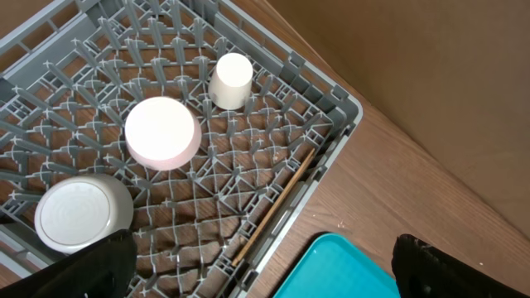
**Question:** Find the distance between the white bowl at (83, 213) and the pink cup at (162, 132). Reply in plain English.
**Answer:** I'd say 0.148m.

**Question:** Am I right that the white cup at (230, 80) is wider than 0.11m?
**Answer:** No

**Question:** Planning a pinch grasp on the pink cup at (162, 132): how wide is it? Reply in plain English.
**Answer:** 0.112m

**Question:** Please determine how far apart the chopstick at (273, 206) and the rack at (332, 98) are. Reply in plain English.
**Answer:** Close to 0.223m.

